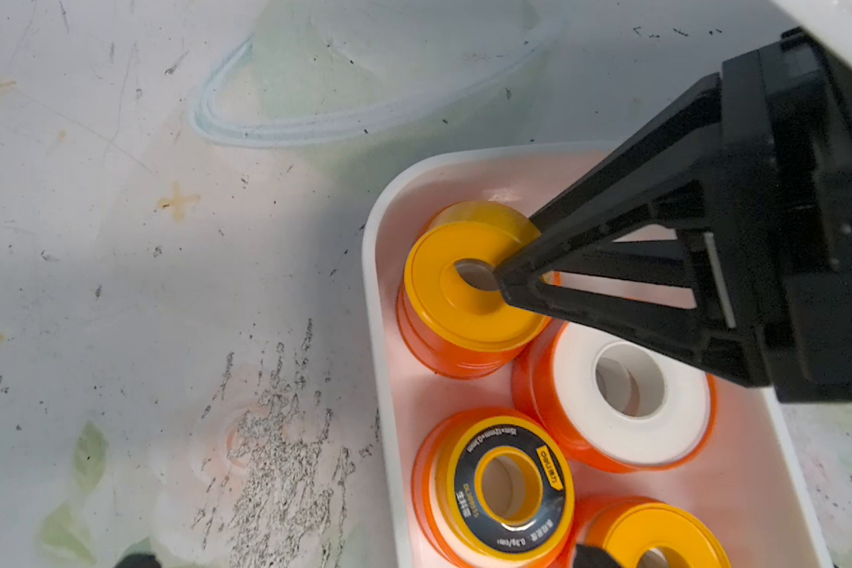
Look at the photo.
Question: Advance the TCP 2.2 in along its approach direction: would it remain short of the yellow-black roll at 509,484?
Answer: Yes

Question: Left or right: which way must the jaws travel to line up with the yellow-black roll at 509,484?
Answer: Hmm, right.

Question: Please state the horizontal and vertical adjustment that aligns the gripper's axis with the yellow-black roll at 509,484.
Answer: It's 2.6 in to the right and 3.7 in down.

